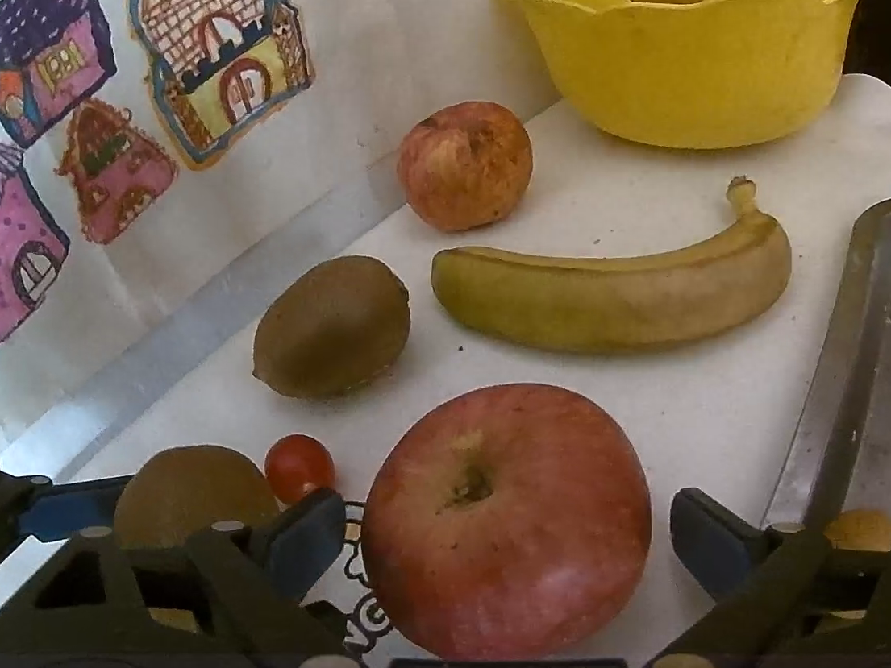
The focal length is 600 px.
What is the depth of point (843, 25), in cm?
22.2
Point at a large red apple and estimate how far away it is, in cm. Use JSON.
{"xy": [507, 526], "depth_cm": 10.4}
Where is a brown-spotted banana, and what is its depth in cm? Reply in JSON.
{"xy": [691, 293], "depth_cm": 19.1}
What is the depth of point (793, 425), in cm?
17.5
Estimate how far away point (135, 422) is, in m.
0.25
